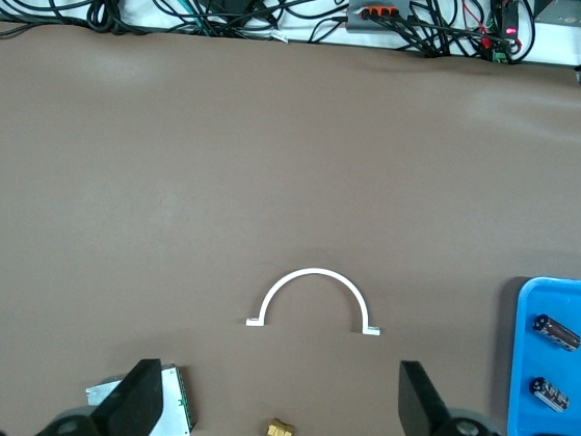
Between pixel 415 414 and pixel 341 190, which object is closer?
pixel 415 414

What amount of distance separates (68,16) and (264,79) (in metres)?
0.33

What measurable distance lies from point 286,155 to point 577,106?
0.48m

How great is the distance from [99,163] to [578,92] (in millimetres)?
774

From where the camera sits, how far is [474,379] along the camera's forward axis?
60.1 cm

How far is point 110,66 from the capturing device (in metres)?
0.65

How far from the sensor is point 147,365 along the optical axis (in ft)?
0.48

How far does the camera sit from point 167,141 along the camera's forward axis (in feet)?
2.09

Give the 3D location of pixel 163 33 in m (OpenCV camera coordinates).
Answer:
(-0.201, -0.292, 0.652)

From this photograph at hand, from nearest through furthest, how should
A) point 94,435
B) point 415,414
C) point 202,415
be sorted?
point 94,435
point 415,414
point 202,415

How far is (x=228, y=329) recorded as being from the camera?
24.08 inches

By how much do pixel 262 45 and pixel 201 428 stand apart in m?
0.60

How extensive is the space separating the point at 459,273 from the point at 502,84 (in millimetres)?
314

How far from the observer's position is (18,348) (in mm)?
610

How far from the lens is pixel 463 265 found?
2.023 ft

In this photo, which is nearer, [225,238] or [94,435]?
[94,435]

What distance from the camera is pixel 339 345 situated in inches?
23.93

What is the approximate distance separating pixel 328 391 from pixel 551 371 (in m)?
0.35

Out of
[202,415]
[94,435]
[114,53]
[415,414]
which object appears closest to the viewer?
[94,435]

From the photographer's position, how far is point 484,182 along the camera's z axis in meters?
0.63

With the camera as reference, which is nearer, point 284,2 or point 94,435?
point 94,435

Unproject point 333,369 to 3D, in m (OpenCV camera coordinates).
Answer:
(0.065, 0.231, 0.605)

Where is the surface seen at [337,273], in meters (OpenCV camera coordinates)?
(0.070, 0.083, 0.594)
